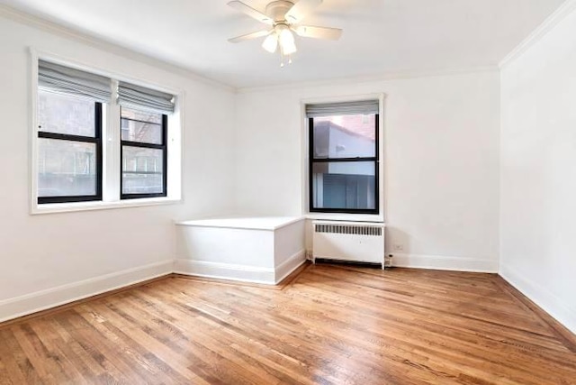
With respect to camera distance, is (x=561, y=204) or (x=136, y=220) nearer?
(x=561, y=204)

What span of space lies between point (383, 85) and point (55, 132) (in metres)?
3.70

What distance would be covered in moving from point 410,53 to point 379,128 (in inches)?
41.4

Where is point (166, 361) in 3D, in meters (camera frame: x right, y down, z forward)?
(-0.76, 1.05, 2.06)

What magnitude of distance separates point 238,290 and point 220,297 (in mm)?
229

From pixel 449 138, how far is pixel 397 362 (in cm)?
293

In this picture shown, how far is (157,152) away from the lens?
159 inches

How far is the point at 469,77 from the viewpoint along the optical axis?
12.9ft

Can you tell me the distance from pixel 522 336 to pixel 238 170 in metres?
3.84

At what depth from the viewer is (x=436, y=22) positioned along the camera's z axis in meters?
2.81

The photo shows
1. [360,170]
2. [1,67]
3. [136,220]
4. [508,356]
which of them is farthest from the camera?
[360,170]

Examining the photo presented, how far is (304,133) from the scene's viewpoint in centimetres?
468

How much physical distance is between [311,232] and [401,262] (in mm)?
1232

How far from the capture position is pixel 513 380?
1.86 metres

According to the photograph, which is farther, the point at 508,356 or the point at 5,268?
the point at 5,268

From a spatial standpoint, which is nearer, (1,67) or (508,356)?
(508,356)

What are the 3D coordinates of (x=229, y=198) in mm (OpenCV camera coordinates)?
(-862, 94, 4902)

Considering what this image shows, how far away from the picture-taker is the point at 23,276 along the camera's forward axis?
2.70m

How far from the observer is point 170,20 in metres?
2.77

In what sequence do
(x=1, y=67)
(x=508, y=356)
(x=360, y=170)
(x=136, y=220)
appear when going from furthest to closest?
(x=360, y=170) → (x=136, y=220) → (x=1, y=67) → (x=508, y=356)

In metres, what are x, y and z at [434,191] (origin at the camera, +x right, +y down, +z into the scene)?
(1.82, -0.01, 4.11)

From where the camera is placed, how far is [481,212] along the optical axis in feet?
12.9

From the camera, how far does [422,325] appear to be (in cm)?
256
